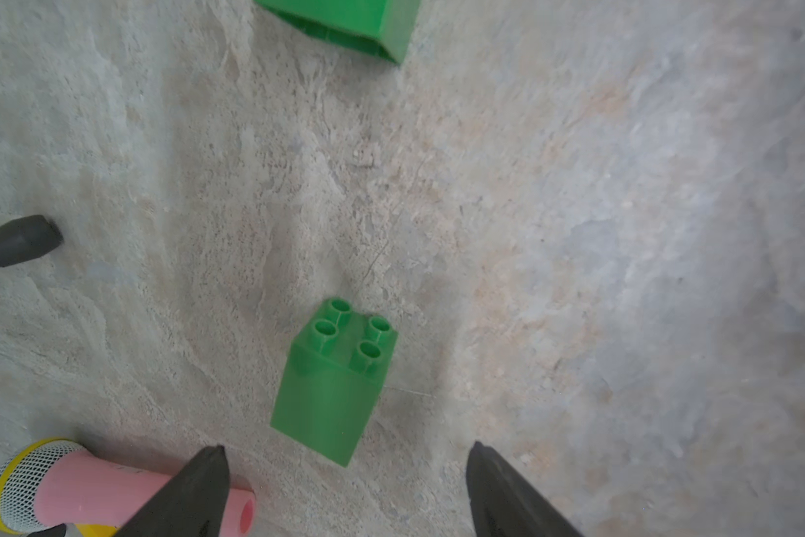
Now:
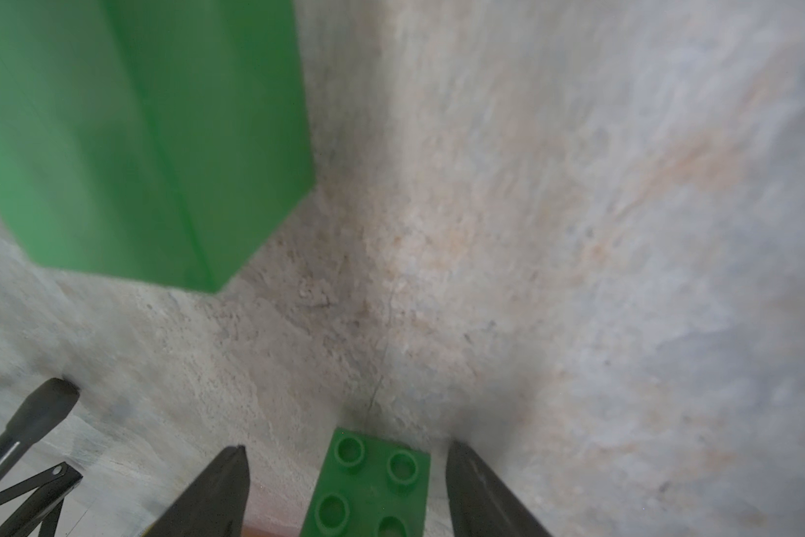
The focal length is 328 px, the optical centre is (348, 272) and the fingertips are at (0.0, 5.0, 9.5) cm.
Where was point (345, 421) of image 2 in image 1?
[338, 291]
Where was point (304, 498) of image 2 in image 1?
[254, 396]
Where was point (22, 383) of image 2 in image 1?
out of view
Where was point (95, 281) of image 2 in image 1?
[170, 112]
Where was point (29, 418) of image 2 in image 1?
[13, 233]
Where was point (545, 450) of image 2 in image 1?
[486, 326]
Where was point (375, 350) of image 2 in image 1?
[391, 214]
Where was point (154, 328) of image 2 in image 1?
[202, 170]
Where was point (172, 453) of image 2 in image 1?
[128, 336]
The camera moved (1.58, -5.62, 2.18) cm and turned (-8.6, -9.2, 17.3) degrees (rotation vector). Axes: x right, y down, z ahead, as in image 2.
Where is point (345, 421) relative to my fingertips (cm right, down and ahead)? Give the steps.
In image 1: (338, 291)
Lens distortion: small
Corrected for the turn = (338, 291) rotated by (8.6, 9.2, -17.3) degrees = (389, 236)
Shift in y = 236 - 421 = -185 px
Pixels from centre = 236 - 272 = -36 px
Depth = (focal length * move down - pixels from centre * move ahead) / shift = (328 * (-5.62) - (-36) * 2.18) / (-185) = (-1843.36 - (-78.48)) / (-185) = -1764.88 / (-185) = 9.5 cm
Right of the camera ~ -0.1 cm
Down from the camera ~ 4.0 cm
Offset = (right, down, depth) - fingertips = (-0.1, 4.0, 9.5) - (0.0, 5.0, 9.5) = (-0.1, -1.0, 0.0) cm
Between the fingers? yes
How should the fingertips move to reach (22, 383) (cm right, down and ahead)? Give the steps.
In image 1: out of view, so can't triangulate
Estimated depth ~ 19.2 cm
Right of the camera ~ -19.1 cm
Down from the camera ~ 6.0 cm
Offset = (right, down, depth) - fingertips = (-19.1, 6.0, 19.2) - (0.0, 5.0, 9.5) = (-19.1, 1.0, 9.7) cm
Between the fingers? no
